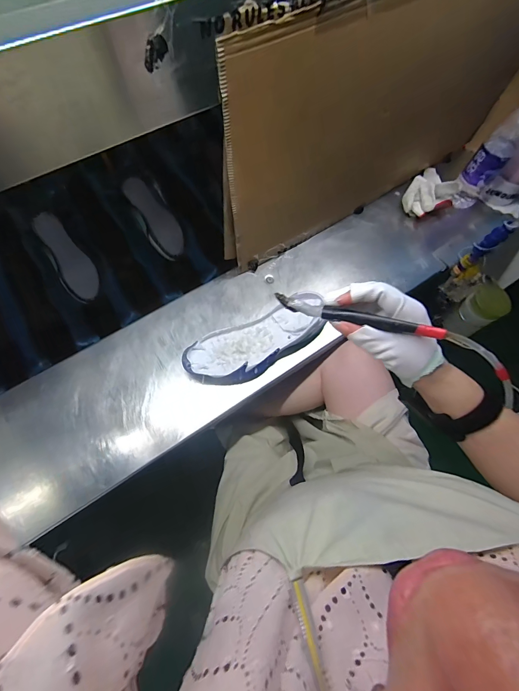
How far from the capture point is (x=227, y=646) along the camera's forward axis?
0.17 metres

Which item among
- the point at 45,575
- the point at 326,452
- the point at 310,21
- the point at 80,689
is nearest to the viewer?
the point at 80,689

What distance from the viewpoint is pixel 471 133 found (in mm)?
704

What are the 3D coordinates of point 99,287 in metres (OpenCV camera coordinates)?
(-0.335, -0.123, 0.657)

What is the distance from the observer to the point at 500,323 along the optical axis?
47.71 inches

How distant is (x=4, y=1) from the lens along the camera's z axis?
24.0cm

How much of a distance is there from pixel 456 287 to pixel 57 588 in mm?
802

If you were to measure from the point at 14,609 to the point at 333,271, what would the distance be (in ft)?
2.07

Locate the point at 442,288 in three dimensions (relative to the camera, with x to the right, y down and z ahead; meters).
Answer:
(0.401, -0.128, 0.714)

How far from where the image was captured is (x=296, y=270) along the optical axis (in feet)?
2.13

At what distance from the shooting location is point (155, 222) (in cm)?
67.3

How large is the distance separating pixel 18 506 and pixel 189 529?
0.997 feet

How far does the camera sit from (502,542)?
230 millimetres

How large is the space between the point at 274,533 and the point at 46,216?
2.270 ft

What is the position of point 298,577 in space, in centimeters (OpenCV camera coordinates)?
(2.4, 14.9, 21.5)

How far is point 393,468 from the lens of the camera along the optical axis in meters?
0.37

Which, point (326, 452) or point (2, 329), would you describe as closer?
point (326, 452)

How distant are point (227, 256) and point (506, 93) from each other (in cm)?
65.9

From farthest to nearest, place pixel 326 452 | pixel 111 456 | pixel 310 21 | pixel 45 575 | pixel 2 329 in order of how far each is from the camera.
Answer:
pixel 2 329 → pixel 326 452 → pixel 111 456 → pixel 310 21 → pixel 45 575

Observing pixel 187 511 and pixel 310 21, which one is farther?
pixel 187 511

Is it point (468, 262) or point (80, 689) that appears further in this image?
point (468, 262)

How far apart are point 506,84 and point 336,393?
0.70 m

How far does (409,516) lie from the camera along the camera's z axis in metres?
0.26
